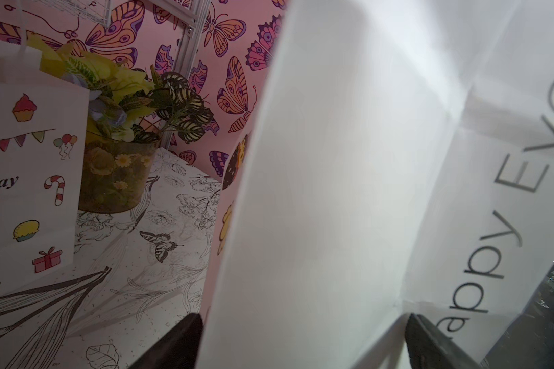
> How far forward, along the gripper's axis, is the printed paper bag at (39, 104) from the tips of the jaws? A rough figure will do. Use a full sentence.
Counting only the direction the gripper points, the printed paper bag at (39, 104) is ahead of the jaw tips by 0.19 m.
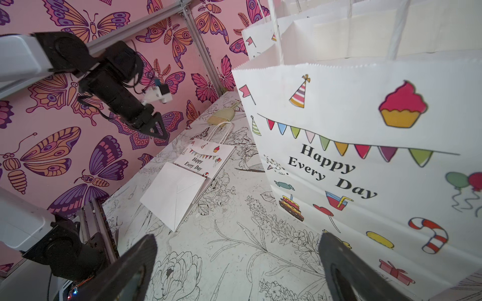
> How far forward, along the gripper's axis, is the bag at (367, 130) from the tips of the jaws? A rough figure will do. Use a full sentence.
Counting only the direction the gripper points, the bag at (367, 130) is ahead of the jaw tips by 0.05 m.
